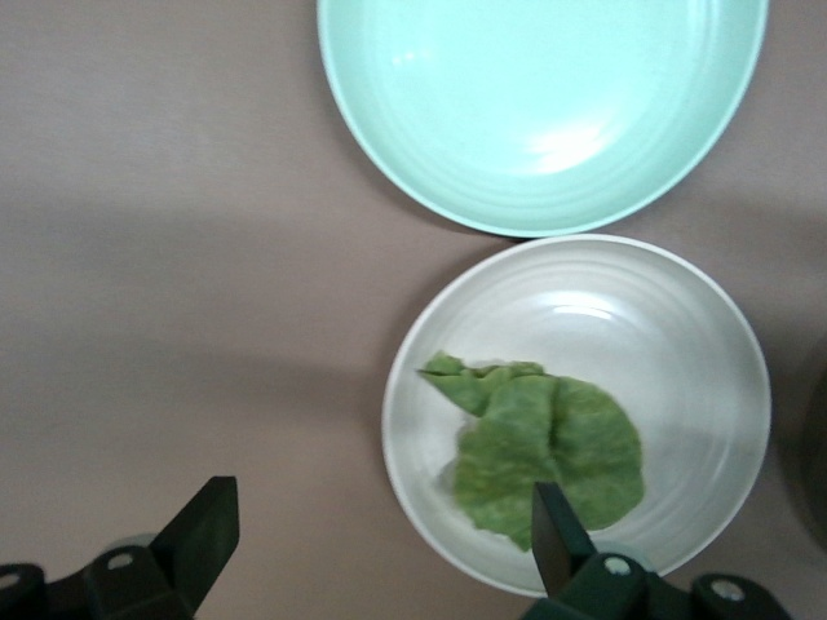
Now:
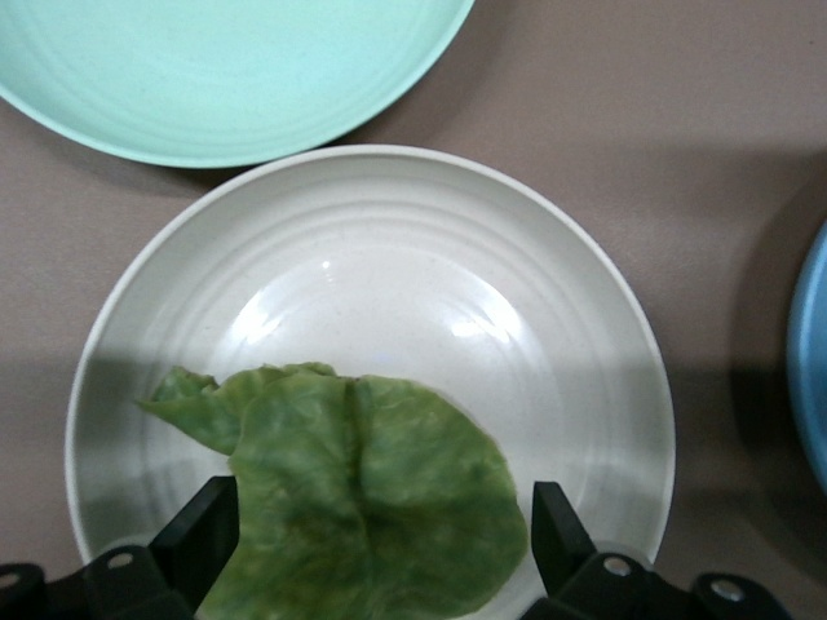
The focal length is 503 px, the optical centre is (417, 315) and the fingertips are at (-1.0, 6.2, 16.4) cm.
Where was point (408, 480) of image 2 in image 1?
[585, 448]
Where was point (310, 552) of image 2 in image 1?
[521, 481]
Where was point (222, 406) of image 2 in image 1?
[476, 384]
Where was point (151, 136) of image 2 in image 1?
[450, 190]
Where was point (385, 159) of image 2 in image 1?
[621, 245]
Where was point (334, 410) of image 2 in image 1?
[549, 399]
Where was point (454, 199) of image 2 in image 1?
[654, 272]
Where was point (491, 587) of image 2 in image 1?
[619, 517]
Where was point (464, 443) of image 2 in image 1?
[620, 431]
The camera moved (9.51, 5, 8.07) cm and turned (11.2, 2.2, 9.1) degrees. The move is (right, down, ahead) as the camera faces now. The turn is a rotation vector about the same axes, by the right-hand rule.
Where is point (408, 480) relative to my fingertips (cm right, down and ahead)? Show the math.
Same point in image 1: (585, 448)
Lens distortion: small
With the camera's turn undone = (585, 448) rotated by (-11.2, -2.2, -9.1) degrees = (603, 528)
Disparity in x = 603 - 408 = 195 px
Pixels from centre = 603 - 417 = 186 px
Depth = (focal length × move right - pixels from centre × move ahead) / disparity = (503 × 9.51 - 186 × 8.07) / 195 = (4783.53 - 1501.02) / 195 = 3282.51 / 195 = 16.8 cm
Right of the camera = (x - centre x) × depth / focal length = (408 - 417) × 16.8 / 503 = -0.3 cm
Down from the camera = (y - centre y) × depth / focal length = (480 - 315) × 16.8 / 503 = 5.5 cm
From the fingertips = (right, down, depth) - fingertips = (-0.3, 5.5, 16.8) - (-1.0, 6.2, 16.4) = (0.7, -0.7, 0.4) cm
Would closing now pinch that exact spot? yes
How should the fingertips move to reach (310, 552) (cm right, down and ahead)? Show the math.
Same point in image 1: (521, 481)
Lens distortion: small
With the camera's turn undone = (521, 481) rotated by (-11.2, -2.2, -9.1) degrees = (544, 577)
Disparity in x = 544 - 310 = 234 px
Pixels from centre = 544 - 417 = 127 px
Depth = (focal length × move right - pixels from centre × move ahead) / disparity = (503 × 9.51 - 127 × 8.07) / 234 = (4783.53 - 1024.89) / 234 = 3758.64 / 234 = 16.1 cm
Right of the camera = (x - centre x) × depth / focal length = (310 - 417) × 16.1 / 503 = -3.4 cm
Down from the camera = (y - centre y) × depth / focal length = (552 - 315) × 16.1 / 503 = 7.6 cm
From the fingertips = (right, down, depth) - fingertips = (-3.4, 7.6, 16.1) - (-1.0, 6.2, 16.4) = (-2.4, 1.4, -0.3) cm
Would closing now pinch that exact spot? maybe
